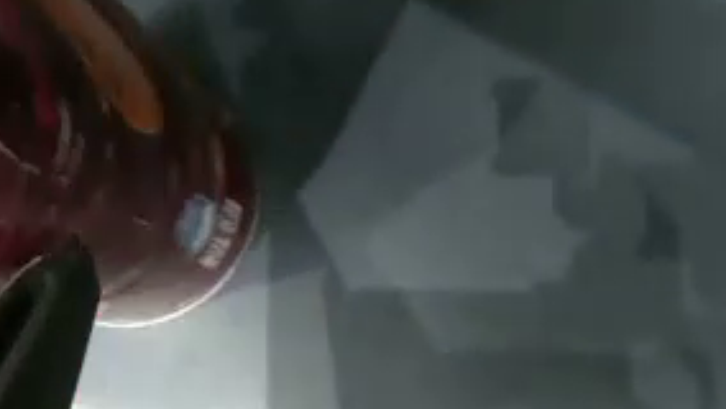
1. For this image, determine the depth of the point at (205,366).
approximately 8.7in
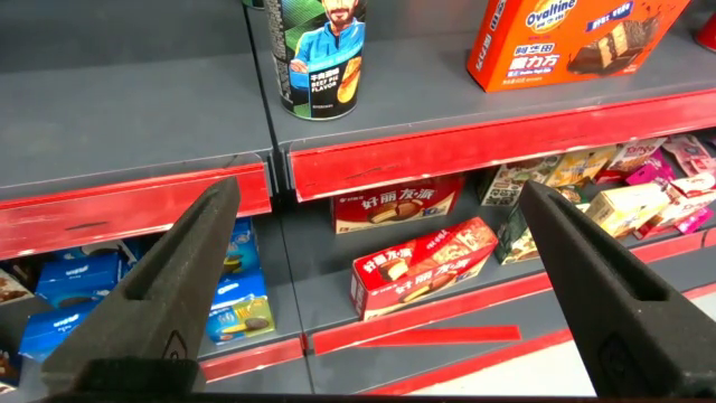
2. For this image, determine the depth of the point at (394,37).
approximately 15.9in
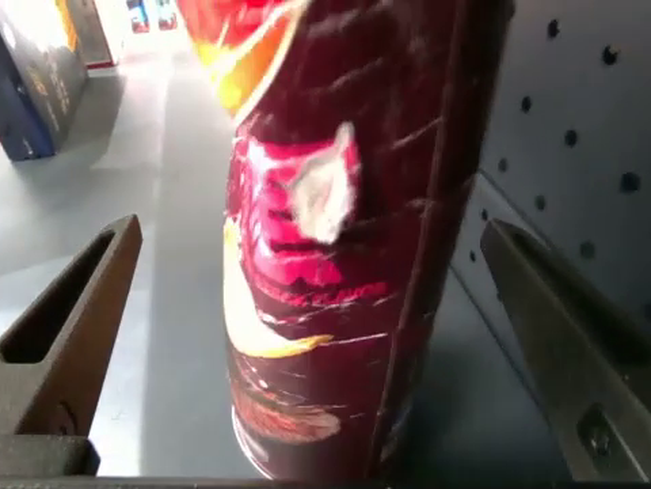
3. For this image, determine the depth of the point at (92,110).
approximately 16.8in
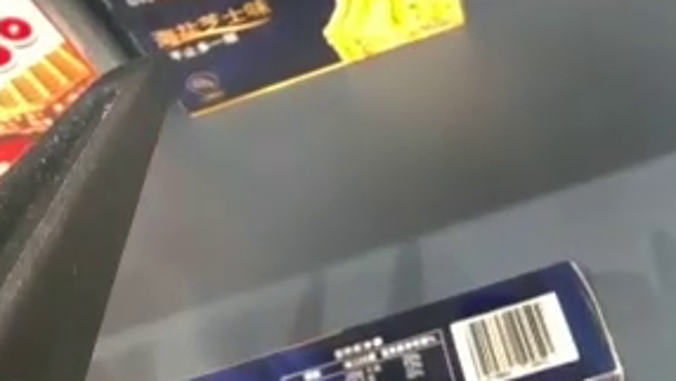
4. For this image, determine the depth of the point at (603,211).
approximately 13.7in
